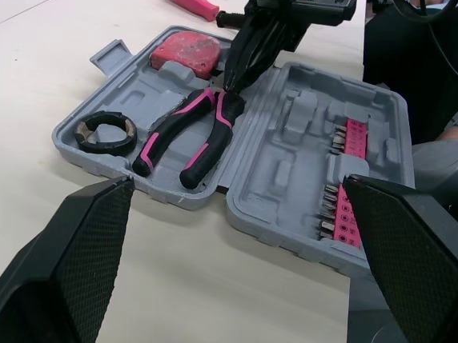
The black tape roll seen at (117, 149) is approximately 4.4 centimeters in width.
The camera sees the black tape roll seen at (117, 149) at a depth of 22.2 centimeters.
